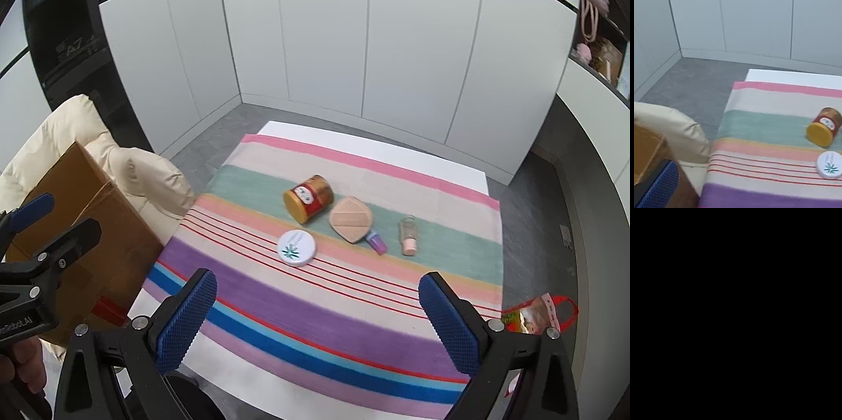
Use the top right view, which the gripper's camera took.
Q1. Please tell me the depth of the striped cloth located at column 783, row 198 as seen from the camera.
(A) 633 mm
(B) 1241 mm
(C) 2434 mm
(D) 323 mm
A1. D

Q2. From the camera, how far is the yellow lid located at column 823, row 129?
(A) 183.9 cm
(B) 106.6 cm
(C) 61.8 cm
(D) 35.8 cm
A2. D

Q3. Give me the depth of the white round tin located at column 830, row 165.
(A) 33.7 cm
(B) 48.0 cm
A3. A

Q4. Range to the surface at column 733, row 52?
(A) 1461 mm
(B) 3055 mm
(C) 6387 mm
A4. A

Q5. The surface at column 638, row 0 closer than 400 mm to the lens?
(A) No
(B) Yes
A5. A

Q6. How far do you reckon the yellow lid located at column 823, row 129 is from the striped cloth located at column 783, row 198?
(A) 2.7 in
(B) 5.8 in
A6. B

